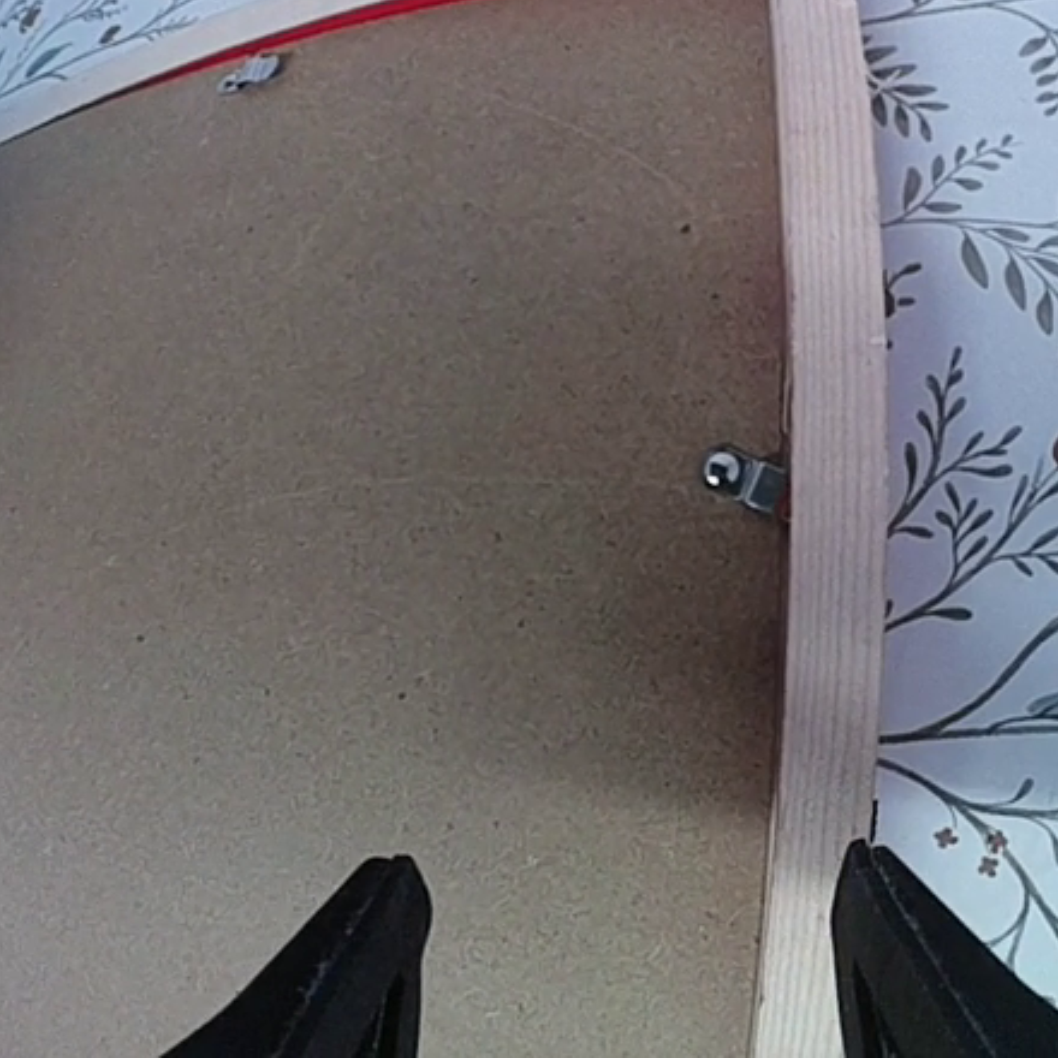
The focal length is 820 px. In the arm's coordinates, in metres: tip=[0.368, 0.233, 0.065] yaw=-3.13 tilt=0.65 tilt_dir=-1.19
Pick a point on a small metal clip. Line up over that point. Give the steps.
Small metal clip: pixel (746, 479)
Spot straight below the gripper: (693, 810)
Offset right in the image ≈ 0.012 m
Offset up in the image ≈ 0.058 m
Image right, in the arm's axes = (cos(yaw), sin(yaw)) = (cos(-3.13), sin(-3.13)) = (-1.000, -0.012)
Image up, in the arm's axes = (-sin(yaw), cos(yaw)) = (0.012, -1.000)
Move = offset right · image right + offset up · image up = 0.012 · (-1.000, -0.012) + 0.058 · (0.012, -1.000) = (-0.011, -0.058) m
New position = tip + move = (0.368, 0.233) + (-0.011, -0.058) = (0.357, 0.175) m
Length of the move = √((-0.011)² + (-0.058)²) = 0.059 m
Lined up already (within 0.02 m)? 0.059 ≥ 0.02, so no
